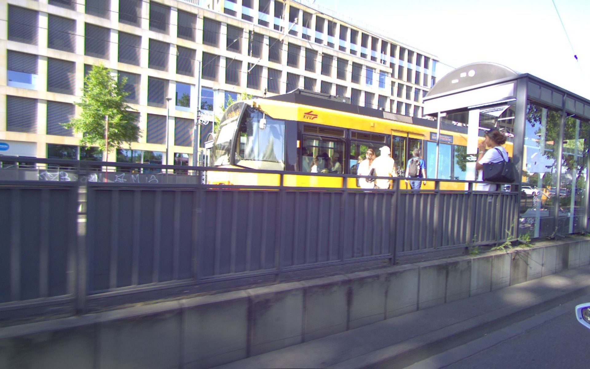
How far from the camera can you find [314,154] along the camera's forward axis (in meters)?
10.3

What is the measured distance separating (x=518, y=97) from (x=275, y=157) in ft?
17.1

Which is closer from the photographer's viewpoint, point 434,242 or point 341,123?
point 434,242

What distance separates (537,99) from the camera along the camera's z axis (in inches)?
198

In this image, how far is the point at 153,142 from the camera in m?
31.8

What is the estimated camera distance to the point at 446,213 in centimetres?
387

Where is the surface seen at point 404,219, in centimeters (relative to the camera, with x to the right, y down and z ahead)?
(122, 36, 345)

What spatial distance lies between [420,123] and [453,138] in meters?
1.80

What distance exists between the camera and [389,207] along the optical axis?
332 centimetres

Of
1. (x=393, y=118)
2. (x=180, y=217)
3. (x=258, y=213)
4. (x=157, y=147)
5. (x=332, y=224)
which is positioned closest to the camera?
(x=180, y=217)

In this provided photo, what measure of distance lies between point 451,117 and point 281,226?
18.9ft

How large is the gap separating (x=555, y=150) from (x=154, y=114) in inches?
1328

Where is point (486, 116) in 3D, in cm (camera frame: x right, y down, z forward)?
(464, -166, 740)

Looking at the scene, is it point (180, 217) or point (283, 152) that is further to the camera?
point (283, 152)

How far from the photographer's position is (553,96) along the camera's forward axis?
524cm

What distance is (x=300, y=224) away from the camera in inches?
108

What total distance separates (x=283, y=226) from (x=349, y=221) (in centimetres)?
77

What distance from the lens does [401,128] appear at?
1006cm

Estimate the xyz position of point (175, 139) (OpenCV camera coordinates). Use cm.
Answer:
(-1335, -500, 3320)

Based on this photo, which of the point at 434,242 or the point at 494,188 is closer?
the point at 434,242

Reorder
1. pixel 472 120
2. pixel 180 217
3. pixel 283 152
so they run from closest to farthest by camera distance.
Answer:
pixel 180 217 < pixel 472 120 < pixel 283 152

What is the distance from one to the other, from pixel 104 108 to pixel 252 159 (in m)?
21.1

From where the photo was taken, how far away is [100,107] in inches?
902
